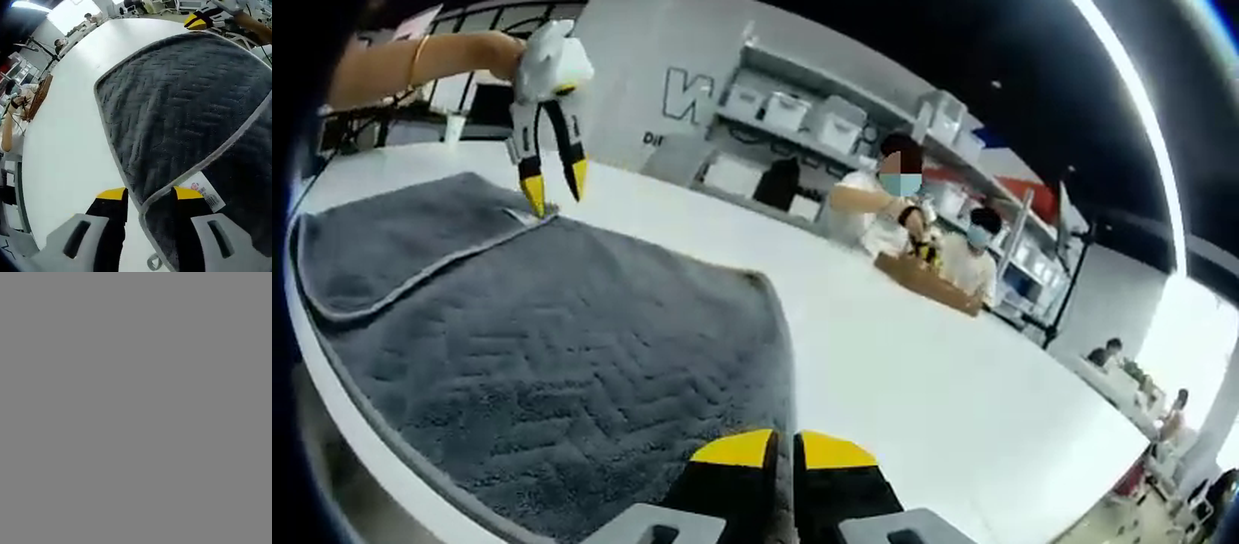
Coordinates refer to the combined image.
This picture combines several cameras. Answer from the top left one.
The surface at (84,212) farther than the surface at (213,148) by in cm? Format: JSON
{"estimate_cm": 6.1}
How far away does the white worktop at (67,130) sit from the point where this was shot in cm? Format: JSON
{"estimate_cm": 28.2}
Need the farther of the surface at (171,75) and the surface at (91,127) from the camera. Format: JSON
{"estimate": "surface at (91,127)"}
